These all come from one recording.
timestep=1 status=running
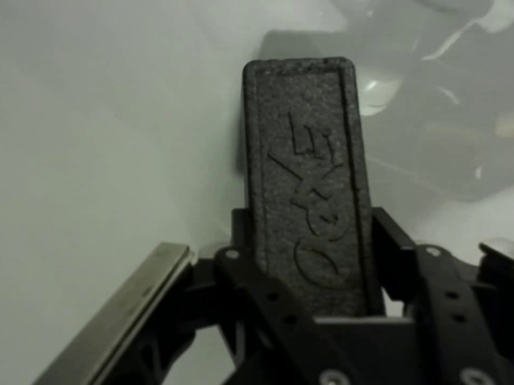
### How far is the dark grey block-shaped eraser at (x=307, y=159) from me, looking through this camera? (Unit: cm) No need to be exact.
16

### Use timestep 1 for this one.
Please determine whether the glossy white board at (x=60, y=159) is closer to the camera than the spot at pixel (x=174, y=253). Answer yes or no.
No.

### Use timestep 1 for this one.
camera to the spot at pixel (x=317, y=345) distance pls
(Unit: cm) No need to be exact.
8

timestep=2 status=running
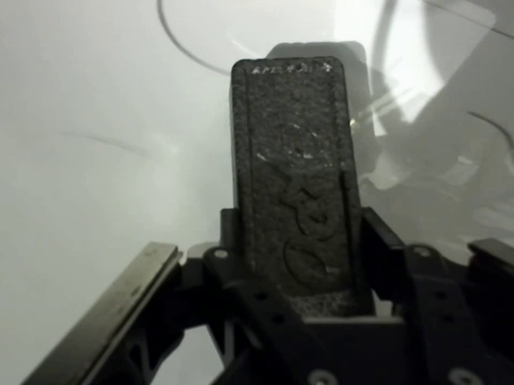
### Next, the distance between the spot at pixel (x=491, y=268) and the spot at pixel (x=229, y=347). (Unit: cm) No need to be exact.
8

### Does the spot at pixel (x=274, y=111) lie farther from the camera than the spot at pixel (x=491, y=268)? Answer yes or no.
Yes.

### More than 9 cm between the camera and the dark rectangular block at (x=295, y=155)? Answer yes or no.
Yes.

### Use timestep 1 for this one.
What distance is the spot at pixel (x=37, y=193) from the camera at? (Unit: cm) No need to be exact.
23

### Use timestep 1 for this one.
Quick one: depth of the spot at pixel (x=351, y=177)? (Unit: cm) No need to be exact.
15

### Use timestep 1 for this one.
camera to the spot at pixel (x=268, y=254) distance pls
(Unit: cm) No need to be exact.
15

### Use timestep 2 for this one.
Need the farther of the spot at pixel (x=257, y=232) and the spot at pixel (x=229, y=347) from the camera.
spot at pixel (x=257, y=232)

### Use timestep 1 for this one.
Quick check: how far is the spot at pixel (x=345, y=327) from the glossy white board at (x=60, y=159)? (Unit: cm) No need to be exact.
20

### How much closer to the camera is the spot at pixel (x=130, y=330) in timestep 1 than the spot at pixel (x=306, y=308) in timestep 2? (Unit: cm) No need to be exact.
6

